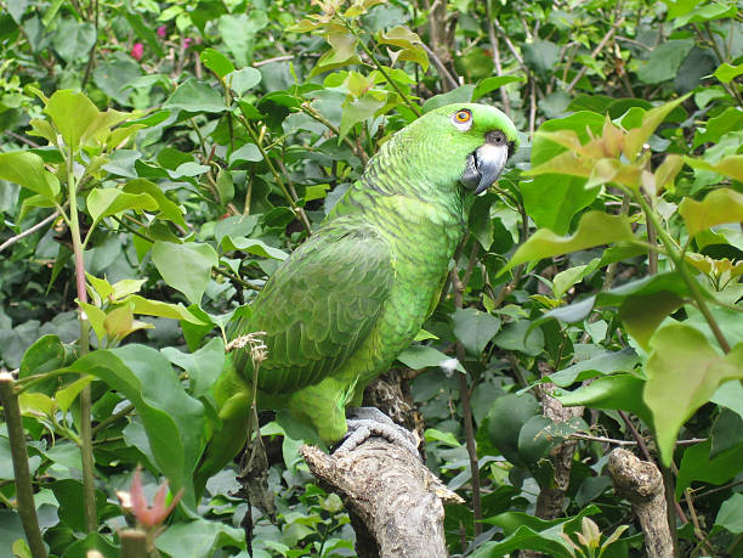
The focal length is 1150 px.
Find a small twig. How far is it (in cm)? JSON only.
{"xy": [468, 405], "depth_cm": 106.3}
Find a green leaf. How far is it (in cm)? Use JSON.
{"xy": [156, 407], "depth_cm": 66.5}
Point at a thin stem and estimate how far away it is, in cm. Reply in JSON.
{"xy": [85, 342], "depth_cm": 75.1}
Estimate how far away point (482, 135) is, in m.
1.016
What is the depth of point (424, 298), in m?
0.999
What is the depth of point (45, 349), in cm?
76.0
